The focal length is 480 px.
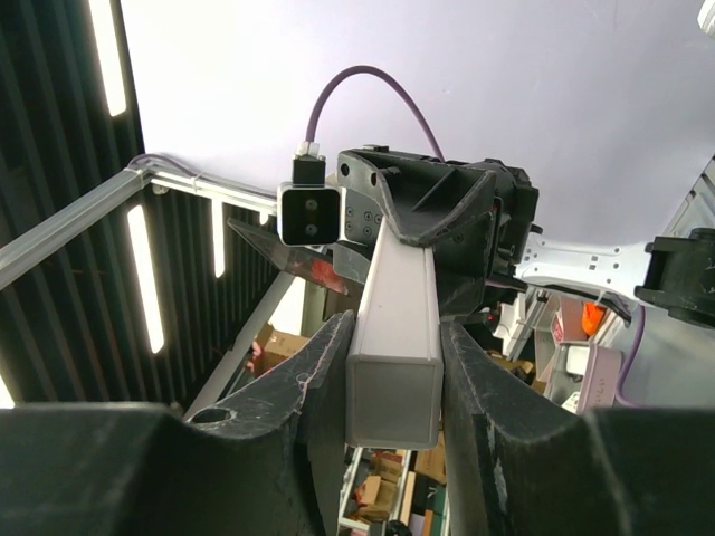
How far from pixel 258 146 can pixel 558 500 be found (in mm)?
877

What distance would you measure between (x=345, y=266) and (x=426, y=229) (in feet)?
0.367

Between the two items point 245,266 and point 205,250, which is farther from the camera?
point 245,266

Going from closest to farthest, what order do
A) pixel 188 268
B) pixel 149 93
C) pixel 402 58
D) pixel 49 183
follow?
pixel 402 58 < pixel 149 93 < pixel 49 183 < pixel 188 268

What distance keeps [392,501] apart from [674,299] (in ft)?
12.051

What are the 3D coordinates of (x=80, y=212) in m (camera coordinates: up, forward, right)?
(0.085, 0.785, -0.422)

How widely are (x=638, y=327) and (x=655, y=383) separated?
0.350 feet

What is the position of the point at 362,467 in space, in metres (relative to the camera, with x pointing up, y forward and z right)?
(-1.595, 3.863, 0.048)

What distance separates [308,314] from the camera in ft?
15.507

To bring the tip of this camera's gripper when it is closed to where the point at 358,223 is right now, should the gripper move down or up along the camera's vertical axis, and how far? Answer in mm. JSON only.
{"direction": "up", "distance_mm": 46}

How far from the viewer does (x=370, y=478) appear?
374.9 cm

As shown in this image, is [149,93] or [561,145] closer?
[561,145]

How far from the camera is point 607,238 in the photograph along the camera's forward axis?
78.3cm

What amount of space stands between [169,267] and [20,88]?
1.575 m

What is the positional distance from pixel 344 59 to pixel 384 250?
2.015 feet

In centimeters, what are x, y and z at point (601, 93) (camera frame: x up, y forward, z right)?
(24.8, 64.9, 34.5)

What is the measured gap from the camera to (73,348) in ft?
9.418

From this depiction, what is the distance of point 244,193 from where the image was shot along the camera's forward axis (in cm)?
90.8

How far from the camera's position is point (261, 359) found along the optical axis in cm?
452.2

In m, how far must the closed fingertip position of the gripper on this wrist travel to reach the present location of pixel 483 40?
0.626

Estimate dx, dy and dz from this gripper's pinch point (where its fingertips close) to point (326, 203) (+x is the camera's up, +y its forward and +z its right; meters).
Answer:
(0.062, 0.192, -0.033)

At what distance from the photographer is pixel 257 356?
4.524 metres

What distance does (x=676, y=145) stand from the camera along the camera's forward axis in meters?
0.661

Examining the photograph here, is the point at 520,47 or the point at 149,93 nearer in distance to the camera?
the point at 520,47

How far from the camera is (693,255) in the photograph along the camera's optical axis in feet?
1.372

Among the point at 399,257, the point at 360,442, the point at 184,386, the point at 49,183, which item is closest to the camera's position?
the point at 360,442

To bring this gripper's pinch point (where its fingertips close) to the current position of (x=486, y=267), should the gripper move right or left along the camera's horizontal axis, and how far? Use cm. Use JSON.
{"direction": "right", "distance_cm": 6.3}
